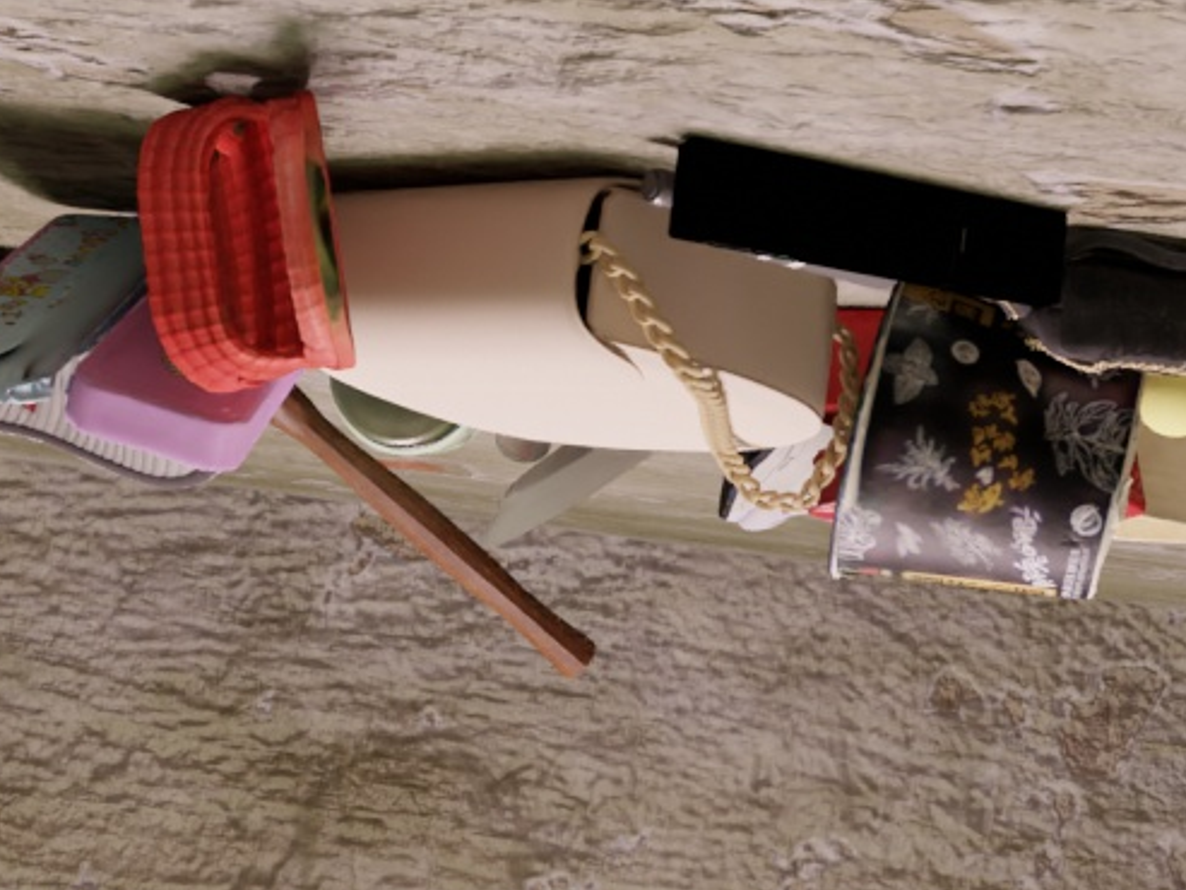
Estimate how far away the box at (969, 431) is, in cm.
108.4
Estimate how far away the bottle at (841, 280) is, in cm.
80.0
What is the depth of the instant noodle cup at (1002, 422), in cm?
92.9
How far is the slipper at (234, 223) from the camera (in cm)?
79.4
